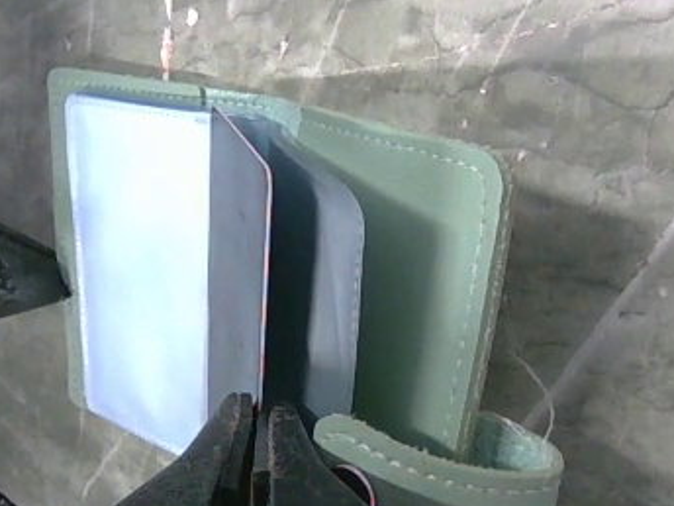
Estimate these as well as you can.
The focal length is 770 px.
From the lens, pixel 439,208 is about 12.8 centimeters away.
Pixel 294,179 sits 14.8 centimeters from the camera.
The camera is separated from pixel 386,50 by 15.4 centimeters.
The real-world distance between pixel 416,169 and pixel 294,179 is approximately 2.7 centimeters.
